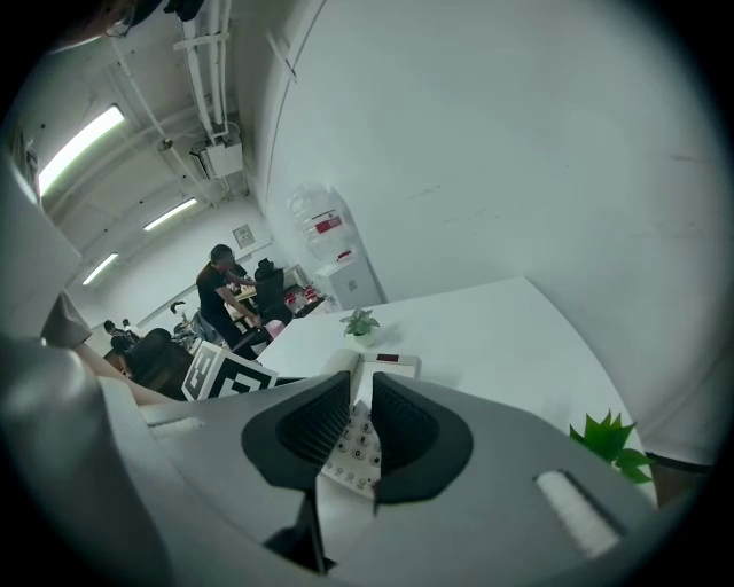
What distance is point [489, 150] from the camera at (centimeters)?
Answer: 31.5 centimeters
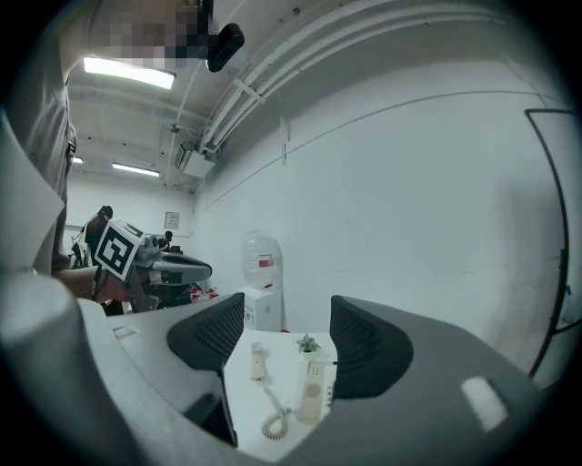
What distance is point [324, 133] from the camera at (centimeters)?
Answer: 100.0 centimeters
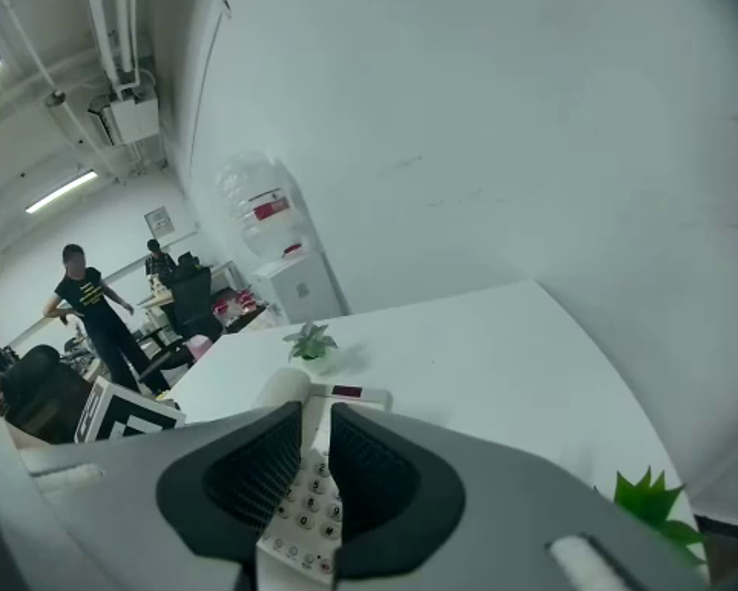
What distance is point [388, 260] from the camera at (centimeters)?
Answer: 78.3 centimeters
